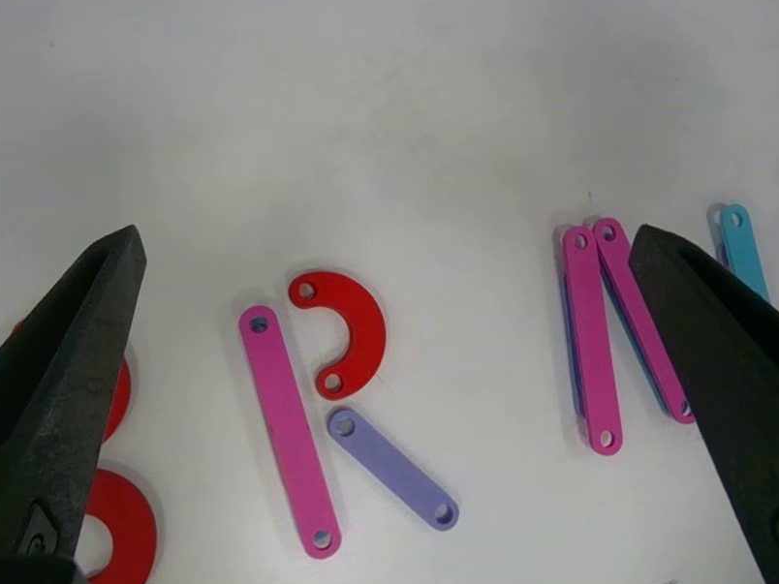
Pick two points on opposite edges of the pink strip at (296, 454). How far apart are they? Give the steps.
Physical size ~ 13.1 cm
Endpoints: (253, 307), (326, 557)
Size in the image = sqrt((326 - 253)**2 + (557 - 307)**2) = 260 px
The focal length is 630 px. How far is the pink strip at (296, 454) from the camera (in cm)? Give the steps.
Distance = focal length * physical size / size in the image = 630 * 13.1 / 260 = 31.7 cm
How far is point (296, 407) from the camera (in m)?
0.317
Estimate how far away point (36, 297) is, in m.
0.310
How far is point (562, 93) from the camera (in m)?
0.384
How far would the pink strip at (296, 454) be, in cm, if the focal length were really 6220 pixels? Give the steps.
Distance = focal length * physical size / size in the image = 6220 * 13.1 / 260 = 313.4 cm
